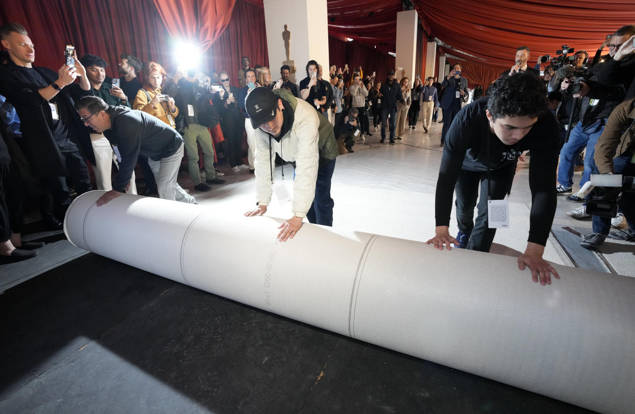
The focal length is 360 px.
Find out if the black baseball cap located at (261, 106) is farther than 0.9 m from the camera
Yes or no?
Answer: yes
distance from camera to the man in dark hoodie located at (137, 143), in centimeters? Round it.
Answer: about 253 cm
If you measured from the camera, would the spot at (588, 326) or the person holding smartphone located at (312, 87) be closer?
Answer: the spot at (588, 326)
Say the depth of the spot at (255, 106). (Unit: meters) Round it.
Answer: about 1.73 m
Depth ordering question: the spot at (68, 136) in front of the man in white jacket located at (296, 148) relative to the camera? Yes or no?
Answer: no
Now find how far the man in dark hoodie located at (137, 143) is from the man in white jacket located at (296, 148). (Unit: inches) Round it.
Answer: about 49 in
